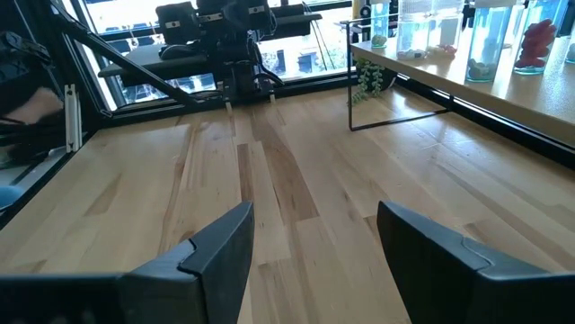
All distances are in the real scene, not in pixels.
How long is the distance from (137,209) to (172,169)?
0.099m

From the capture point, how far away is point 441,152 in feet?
1.411

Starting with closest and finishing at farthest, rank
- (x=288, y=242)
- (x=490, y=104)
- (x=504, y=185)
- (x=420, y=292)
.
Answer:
(x=420, y=292) → (x=490, y=104) → (x=288, y=242) → (x=504, y=185)

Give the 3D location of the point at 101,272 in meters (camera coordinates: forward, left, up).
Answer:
(0.299, 0.200, -0.114)

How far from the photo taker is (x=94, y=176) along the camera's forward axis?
477 millimetres

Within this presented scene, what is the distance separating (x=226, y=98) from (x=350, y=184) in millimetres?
422

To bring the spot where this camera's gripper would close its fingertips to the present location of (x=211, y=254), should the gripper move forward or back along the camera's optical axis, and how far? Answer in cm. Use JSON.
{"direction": "back", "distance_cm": 4.4}

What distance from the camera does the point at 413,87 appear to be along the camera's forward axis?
2.183 feet

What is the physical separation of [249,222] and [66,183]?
51.9cm

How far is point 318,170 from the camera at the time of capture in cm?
42.4

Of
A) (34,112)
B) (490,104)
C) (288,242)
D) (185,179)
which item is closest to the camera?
(490,104)

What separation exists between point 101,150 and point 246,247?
0.595 metres

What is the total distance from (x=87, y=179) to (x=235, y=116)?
30.2 centimetres

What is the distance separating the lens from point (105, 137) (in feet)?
2.042

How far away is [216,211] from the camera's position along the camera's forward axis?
368 mm

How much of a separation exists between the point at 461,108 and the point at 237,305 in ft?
1.900

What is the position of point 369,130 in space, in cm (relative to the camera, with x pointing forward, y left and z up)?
(51.6, -13.6, 5.6)

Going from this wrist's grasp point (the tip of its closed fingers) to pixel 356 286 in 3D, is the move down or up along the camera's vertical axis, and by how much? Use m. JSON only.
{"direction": "down", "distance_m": 0.091}

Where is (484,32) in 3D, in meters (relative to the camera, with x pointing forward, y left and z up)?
(0.223, -0.148, 0.100)

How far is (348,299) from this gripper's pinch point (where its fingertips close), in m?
0.172

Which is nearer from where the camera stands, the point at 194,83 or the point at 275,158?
the point at 275,158

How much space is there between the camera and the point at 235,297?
0.082 metres

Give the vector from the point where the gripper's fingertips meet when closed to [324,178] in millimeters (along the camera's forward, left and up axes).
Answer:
(295, -34, -3)

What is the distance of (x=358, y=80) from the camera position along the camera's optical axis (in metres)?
0.753

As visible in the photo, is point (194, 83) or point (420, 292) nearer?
point (420, 292)

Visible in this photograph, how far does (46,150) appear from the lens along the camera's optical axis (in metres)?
0.594

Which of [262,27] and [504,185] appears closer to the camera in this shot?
[504,185]
